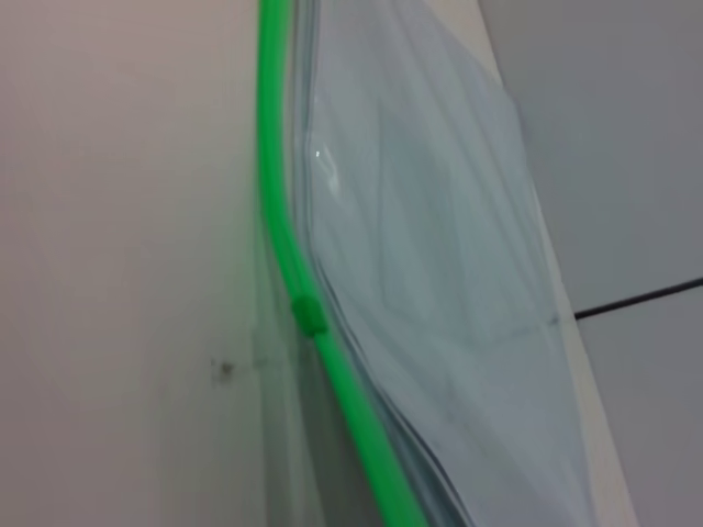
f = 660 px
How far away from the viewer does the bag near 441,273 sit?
around 30.4cm

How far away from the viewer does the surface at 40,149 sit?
around 16.3cm

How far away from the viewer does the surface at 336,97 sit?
around 27.1cm

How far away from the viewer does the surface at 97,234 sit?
around 16.7cm

